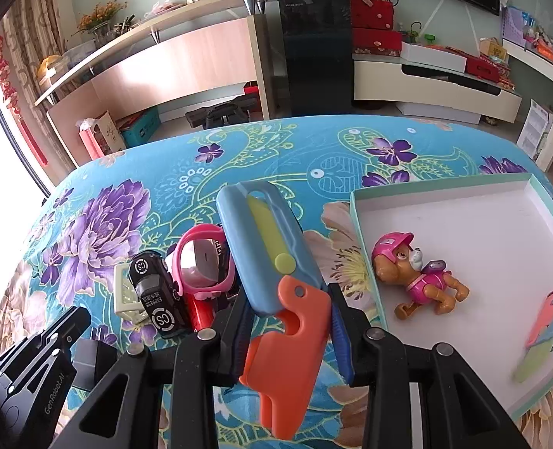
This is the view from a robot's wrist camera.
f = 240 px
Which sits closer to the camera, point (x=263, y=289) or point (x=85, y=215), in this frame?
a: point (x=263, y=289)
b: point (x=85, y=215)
a
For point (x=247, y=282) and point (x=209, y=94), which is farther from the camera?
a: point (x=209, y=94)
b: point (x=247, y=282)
a
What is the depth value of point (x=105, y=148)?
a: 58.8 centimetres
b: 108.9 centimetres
b
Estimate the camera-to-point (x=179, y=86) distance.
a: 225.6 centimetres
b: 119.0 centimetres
b
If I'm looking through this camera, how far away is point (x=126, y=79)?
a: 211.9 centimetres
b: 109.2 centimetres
b
